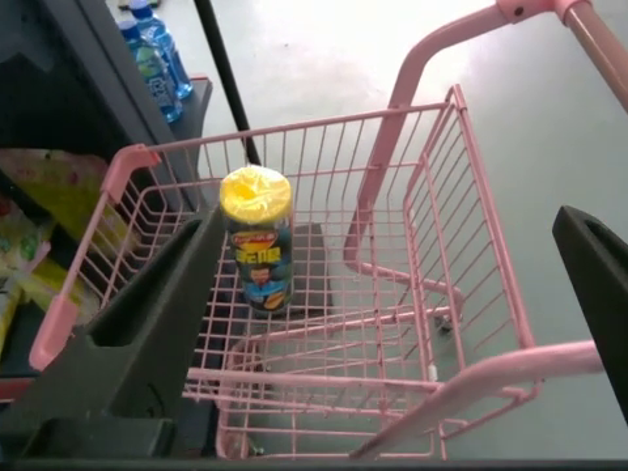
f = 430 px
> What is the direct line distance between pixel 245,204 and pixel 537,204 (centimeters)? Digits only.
126
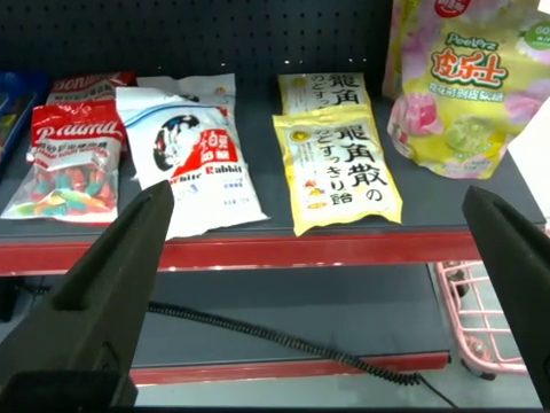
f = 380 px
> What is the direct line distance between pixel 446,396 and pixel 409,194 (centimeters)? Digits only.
46
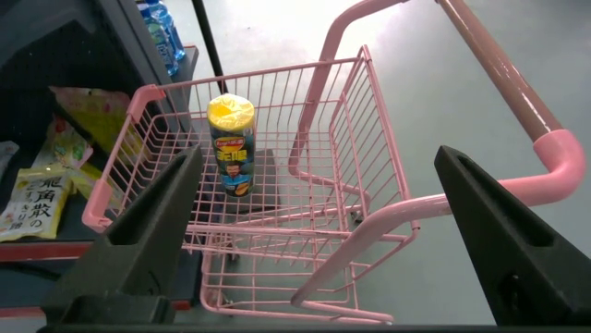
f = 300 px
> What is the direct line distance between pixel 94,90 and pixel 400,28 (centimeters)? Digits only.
194
